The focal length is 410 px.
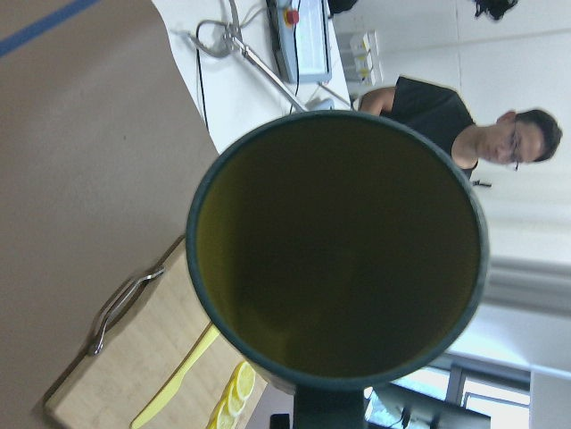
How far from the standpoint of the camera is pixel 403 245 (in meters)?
0.143

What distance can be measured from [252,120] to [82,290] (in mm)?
502

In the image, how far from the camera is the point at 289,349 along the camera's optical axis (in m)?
0.171

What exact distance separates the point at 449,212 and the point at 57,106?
1.216ft

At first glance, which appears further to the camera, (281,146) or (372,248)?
(372,248)

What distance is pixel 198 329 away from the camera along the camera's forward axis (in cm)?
54.0

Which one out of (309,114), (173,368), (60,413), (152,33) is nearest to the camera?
(309,114)

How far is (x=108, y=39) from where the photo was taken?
0.411 m

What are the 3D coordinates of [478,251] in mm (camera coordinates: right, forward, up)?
(49, 105, -9)

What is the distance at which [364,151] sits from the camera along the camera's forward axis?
12.8cm

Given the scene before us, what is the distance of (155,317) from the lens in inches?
18.68

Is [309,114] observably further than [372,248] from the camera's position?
No

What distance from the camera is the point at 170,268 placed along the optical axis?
0.488 metres

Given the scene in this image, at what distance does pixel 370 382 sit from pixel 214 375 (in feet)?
1.748

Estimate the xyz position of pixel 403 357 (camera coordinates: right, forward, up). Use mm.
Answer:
(37, 129, -43)

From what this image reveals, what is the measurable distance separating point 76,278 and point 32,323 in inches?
2.13

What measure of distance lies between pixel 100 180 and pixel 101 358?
0.179m

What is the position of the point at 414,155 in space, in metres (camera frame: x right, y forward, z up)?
(0.037, 0.119, 0.018)

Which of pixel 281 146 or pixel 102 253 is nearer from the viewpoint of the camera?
pixel 281 146

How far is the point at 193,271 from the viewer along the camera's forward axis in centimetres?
9.4

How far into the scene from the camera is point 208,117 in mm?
703

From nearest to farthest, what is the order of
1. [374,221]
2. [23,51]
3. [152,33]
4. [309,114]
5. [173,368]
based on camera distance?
[309,114] → [374,221] → [23,51] → [152,33] → [173,368]

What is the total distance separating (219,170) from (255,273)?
6.5cm
